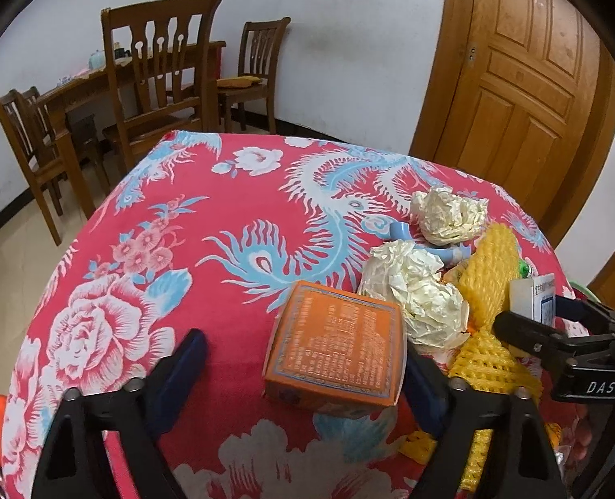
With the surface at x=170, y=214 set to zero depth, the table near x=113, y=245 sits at -1.3 inches.
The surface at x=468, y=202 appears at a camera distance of 7.0 inches.
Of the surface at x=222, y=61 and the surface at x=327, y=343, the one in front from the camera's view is the surface at x=327, y=343.
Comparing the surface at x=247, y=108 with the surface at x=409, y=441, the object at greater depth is the surface at x=247, y=108.
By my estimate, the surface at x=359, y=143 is 55.6 inches from the camera.
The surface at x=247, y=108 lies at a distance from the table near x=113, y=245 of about 78.6 inches.
